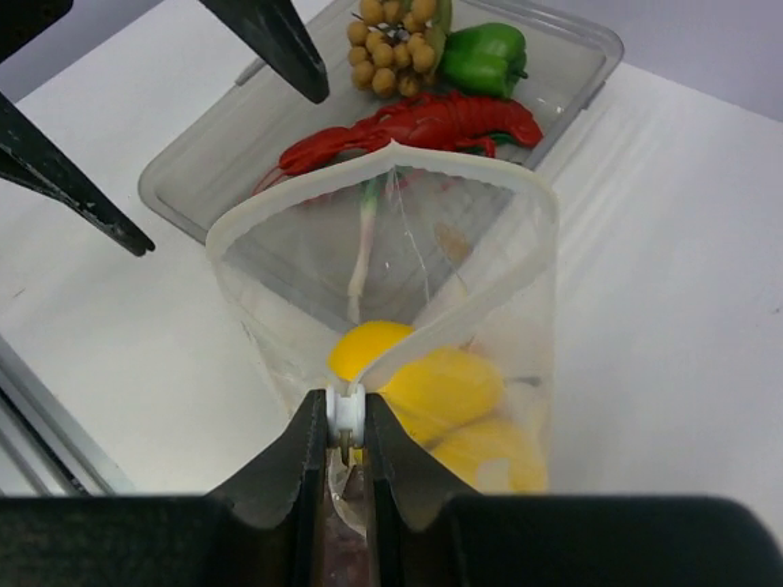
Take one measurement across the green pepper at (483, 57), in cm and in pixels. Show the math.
True size ~ 8.8 cm
Edge pixels: (444, 52), (526, 63)
Apparent size = sqrt((526 - 444)**2 + (63 - 52)**2) = 83 px
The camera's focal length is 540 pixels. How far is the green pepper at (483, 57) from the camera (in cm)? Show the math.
Distance from the camera = focal length * true size / apparent size = 540 * 8.8 / 83 = 57.3 cm
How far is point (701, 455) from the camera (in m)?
0.420
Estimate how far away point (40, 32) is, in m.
0.163
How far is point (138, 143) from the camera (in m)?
0.655
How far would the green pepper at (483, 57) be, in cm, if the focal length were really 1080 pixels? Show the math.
Distance from the camera = focal length * true size / apparent size = 1080 * 8.8 / 83 = 114.5 cm
